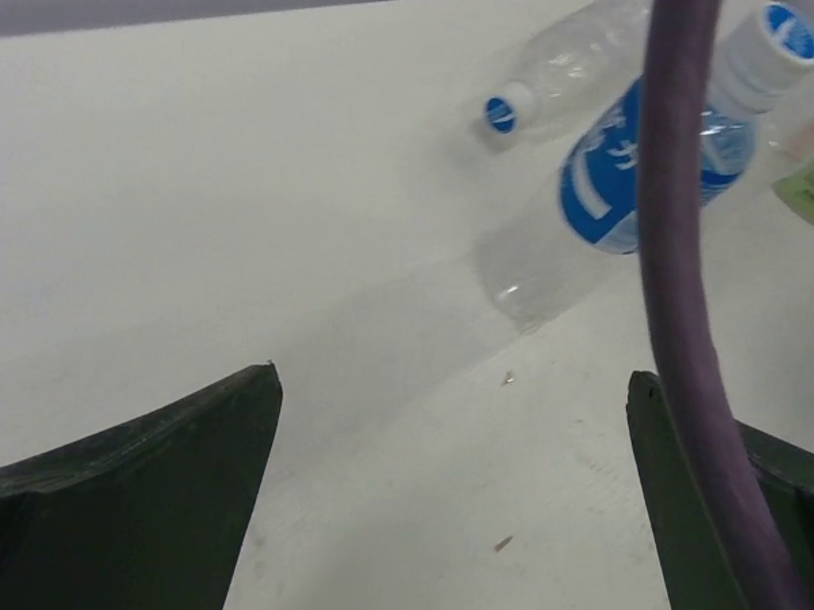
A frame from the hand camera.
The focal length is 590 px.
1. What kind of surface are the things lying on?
They are on a plain, whitish flat surface with a few small specks on it.
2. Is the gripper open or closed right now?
The gripper is open, with its two dark fingers spread wide apart.
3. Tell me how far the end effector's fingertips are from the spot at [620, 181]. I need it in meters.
0.143
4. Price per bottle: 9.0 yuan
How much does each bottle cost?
Each bottle costs 9.0 yuan.
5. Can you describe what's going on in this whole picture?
Clear plastic bottles with white and blue caps lie on a pale surface towards the upper right, and one of them has a blue label. Two dark gripper fingers reach in from the bottom, and a purple cable-like strand runs down the right side in front of the camera. Part of something green shows at the right edge.
